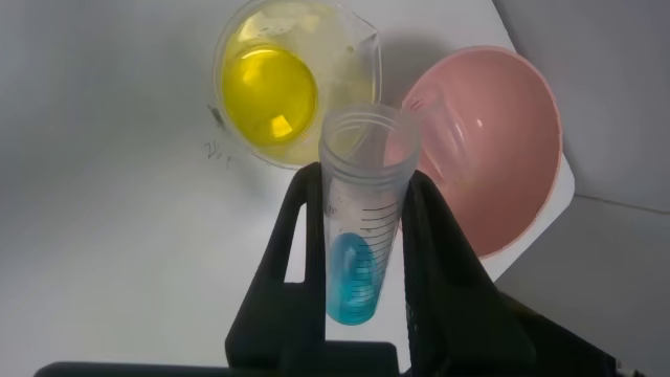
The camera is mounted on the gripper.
1. Please tell me the depth of the pink bowl located at (x=514, y=179) as seen from the camera.
The depth is 0.282 m.
2. Relative to the tube located at (x=362, y=236), how far back does the spot at pixel (x=618, y=146) sit?
0.185 m more distance.
3. please estimate depth for the spot at pixel (x=79, y=229)
0.230 m from the camera.
4. Which has more distance from the camera: the spot at pixel (x=484, y=30) or the spot at pixel (x=110, y=82)?
The spot at pixel (x=484, y=30), it's more distant.
5. For the spot at pixel (x=490, y=40) and the spot at pixel (x=305, y=52), which is farther from the camera?
The spot at pixel (x=490, y=40), by depth.
6. I want to know how far the spot at pixel (x=110, y=82) is from the tube located at (x=362, y=236).
That's roughly 0.205 m.
